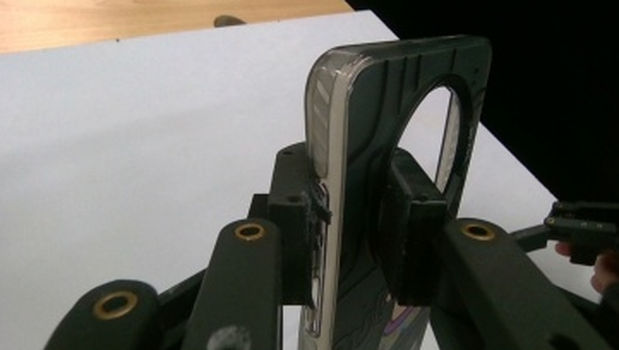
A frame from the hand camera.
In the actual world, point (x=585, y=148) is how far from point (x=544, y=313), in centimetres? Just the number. 105.2
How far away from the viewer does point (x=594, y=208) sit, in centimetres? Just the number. 32.5
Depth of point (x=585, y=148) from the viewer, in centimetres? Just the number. 89.6
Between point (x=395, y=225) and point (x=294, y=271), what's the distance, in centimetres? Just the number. 2.5
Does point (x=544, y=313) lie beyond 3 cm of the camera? yes
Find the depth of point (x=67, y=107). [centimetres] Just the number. 27.6
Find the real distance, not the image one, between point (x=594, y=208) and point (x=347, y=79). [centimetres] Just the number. 34.9
